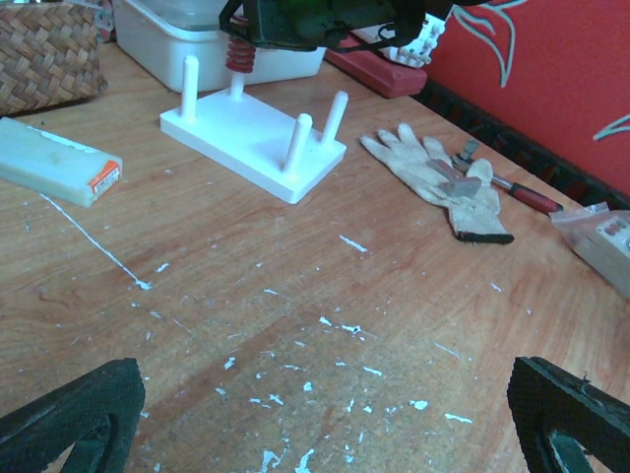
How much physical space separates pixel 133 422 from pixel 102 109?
372 millimetres

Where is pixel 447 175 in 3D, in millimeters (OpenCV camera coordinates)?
(149, -78, 456)

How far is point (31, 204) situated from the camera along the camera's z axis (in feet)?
0.888

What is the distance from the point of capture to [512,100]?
2.097 ft

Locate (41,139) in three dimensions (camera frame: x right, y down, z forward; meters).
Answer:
(-0.216, -0.079, 0.293)

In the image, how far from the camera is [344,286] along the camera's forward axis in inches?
11.91

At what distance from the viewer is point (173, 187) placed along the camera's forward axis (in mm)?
326

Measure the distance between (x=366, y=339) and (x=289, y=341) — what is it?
0.056 metres

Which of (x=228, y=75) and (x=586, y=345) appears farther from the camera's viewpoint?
(x=228, y=75)

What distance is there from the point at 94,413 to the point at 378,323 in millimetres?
228

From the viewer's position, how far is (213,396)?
21.4 cm

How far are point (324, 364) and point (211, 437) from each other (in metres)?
0.081

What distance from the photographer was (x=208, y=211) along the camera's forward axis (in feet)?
1.041

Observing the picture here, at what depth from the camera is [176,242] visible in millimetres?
285

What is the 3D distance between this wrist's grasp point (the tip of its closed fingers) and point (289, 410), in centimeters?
14.3

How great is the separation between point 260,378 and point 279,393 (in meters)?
0.014

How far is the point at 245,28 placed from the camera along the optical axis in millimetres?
359

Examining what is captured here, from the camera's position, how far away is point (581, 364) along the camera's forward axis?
0.317m

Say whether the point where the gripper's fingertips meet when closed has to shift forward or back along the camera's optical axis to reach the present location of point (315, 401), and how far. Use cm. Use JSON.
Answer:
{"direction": "forward", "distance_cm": 13.4}

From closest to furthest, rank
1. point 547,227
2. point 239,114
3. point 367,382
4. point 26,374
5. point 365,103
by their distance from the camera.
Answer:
point 26,374
point 367,382
point 239,114
point 547,227
point 365,103

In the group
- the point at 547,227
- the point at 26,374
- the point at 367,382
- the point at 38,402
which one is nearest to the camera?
the point at 38,402

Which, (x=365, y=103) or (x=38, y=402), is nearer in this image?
(x=38, y=402)

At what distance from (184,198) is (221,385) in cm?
16.5

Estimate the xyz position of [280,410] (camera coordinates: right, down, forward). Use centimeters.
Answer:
(-2.4, 9.7, 22.0)

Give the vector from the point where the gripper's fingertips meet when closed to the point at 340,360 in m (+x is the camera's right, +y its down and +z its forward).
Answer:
(0.011, 0.045, 0.159)

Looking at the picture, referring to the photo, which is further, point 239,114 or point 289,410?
point 239,114

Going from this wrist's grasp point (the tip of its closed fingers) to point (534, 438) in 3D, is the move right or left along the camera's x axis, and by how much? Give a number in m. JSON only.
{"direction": "right", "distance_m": 0.046}
